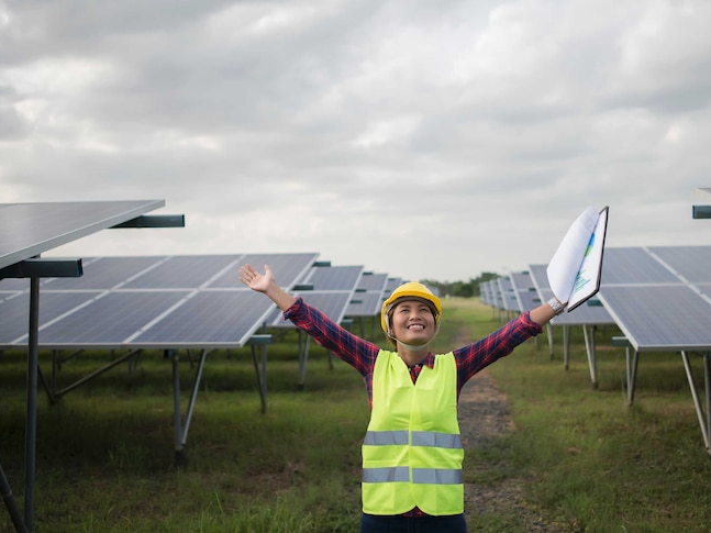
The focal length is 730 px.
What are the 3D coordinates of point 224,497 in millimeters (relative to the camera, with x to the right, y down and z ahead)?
(-1335, 2367, 7570)

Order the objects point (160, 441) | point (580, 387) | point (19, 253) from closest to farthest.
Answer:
1. point (19, 253)
2. point (160, 441)
3. point (580, 387)

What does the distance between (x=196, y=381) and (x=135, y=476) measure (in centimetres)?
126

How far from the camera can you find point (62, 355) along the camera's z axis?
19.2m

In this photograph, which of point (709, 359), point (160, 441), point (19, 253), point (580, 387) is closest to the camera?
point (19, 253)

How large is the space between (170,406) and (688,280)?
882cm

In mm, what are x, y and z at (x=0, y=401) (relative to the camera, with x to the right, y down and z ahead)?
(-6418, 2452, 13627)

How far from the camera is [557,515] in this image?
6684 mm

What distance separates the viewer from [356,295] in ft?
88.8

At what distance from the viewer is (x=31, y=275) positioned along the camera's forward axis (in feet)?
19.7

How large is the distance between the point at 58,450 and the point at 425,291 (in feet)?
24.5

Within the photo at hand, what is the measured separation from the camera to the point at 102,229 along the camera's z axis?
6.41 meters

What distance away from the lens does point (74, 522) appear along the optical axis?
7.05 meters

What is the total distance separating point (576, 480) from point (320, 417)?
4739mm

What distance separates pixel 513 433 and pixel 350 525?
4280 mm

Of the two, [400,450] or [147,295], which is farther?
[147,295]

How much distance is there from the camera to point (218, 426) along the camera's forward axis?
1072 centimetres

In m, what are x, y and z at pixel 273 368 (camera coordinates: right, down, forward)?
(-2.01, 2.50, 18.01)

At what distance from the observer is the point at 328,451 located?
357 inches

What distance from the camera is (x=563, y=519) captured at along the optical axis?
6570 mm

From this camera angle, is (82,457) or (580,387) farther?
(580,387)

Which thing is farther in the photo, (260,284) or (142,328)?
(142,328)

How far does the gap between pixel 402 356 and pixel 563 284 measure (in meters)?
0.90
